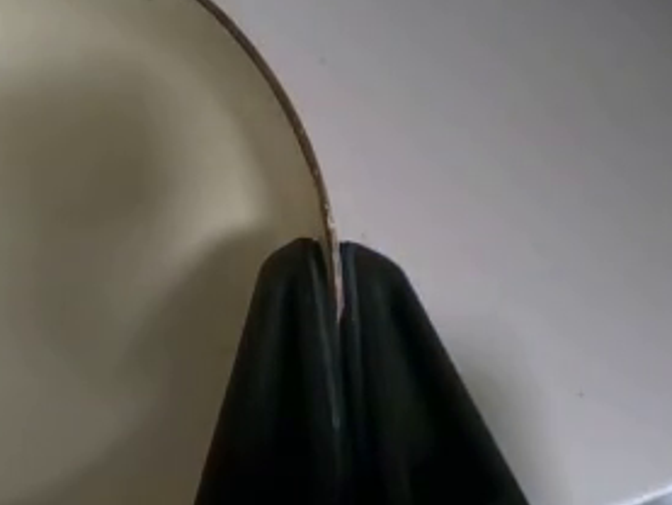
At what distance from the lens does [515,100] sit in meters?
0.156

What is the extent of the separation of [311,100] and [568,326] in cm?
6.7

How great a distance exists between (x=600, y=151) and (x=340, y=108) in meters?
0.050

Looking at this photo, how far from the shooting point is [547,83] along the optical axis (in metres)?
0.156

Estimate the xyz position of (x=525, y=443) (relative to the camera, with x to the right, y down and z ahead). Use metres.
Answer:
(0.033, 0.033, 0.139)

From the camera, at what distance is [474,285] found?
0.147m

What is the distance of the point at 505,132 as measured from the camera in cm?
15.4

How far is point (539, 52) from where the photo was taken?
0.519ft

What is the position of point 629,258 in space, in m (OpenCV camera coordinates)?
(0.051, 0.001, 0.144)

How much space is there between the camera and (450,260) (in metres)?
0.149

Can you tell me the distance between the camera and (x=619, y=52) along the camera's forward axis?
15.7 centimetres

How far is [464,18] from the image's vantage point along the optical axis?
0.162 metres

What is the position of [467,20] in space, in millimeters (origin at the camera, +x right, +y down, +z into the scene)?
(26, -46, 162)

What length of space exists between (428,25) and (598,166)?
4.4 centimetres

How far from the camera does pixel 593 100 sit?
154 mm
